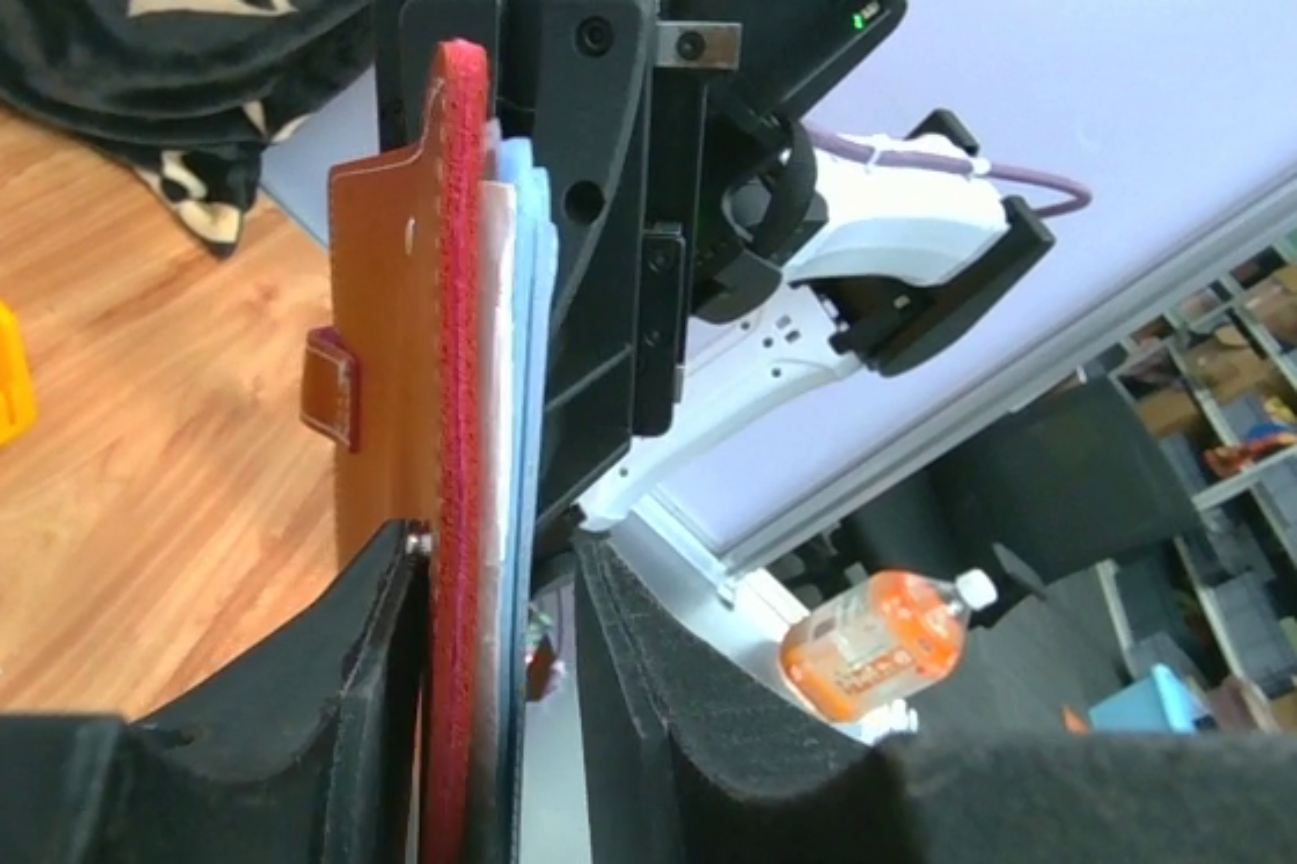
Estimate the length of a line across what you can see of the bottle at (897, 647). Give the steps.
Actual size ≈ 10.4 cm
Edge pixels: (865, 582), (918, 688)
Size in pixels = √((918 - 865)² + (688 - 582)²) = 119 px
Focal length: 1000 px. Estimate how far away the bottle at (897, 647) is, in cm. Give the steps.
Depth = focal length × actual size / size in pixels = 1000 × 10.4 / 119 = 87.4 cm
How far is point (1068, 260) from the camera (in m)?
0.789
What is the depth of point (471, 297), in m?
0.122
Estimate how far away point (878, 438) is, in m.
0.908
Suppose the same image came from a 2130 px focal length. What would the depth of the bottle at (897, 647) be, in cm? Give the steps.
Depth = focal length × actual size / size in pixels = 2130 × 10.4 / 119 = 186.2 cm
